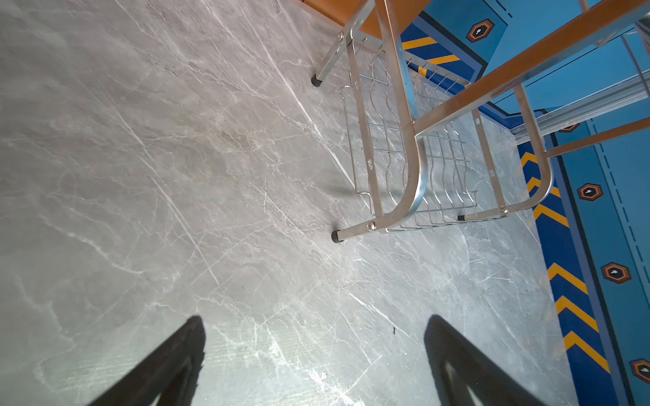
<question>How far is the dish rack at (407, 150) from where the fingertips are?</question>
<answer>around 163 mm</answer>
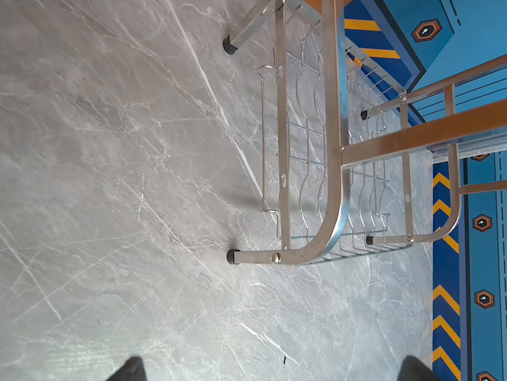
<question>How far is the dish rack at (347, 143) from where the fingertips are?</question>
<answer>around 148 mm</answer>
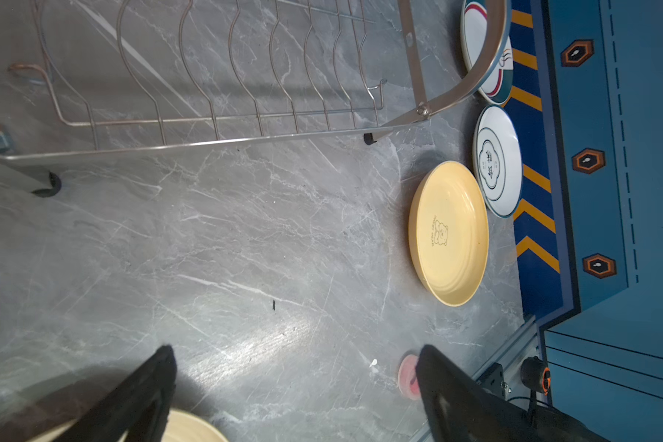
<question>How far is the yellow plate at (449, 215) from where the fingertips are?</question>
<answer>around 407 mm</answer>
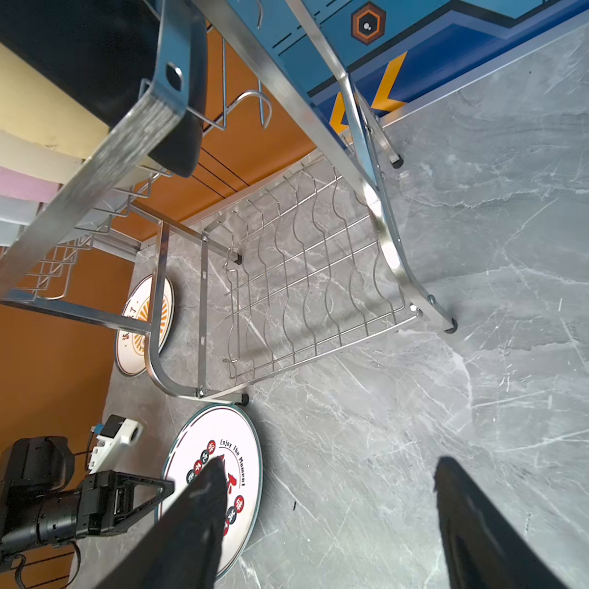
<question>How far is the dish rack at (320, 285) from where the fingertips are?</question>
<answer>around 383 mm</answer>
